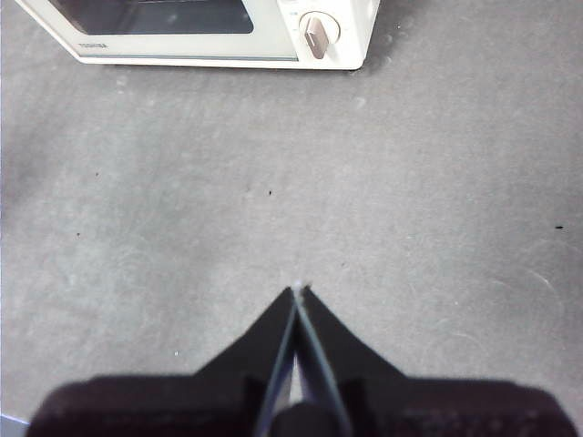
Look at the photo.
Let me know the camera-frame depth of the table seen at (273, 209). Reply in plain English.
Roughly 40.0 centimetres from the viewpoint.
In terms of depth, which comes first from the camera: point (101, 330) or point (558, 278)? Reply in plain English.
Point (558, 278), I think.
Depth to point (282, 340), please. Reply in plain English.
It's about 9.2 centimetres away.
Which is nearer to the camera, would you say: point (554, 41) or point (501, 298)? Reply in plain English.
Point (501, 298) is closest.
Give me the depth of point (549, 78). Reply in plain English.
Estimated at 37.7 centimetres.
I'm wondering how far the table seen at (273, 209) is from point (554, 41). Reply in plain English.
Around 31.1 centimetres, point to point.
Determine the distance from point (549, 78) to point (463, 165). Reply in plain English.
About 11.6 centimetres, straight-line.
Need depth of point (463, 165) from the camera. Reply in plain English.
That's 36.7 centimetres.
